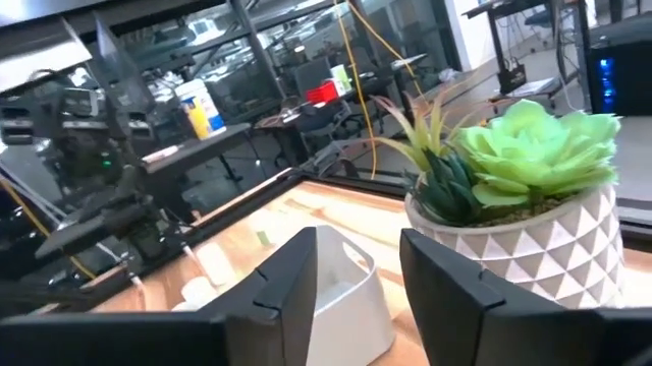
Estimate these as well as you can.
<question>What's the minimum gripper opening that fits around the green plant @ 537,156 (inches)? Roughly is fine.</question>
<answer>3</answer>
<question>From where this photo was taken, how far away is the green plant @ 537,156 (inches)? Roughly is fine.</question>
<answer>7</answer>
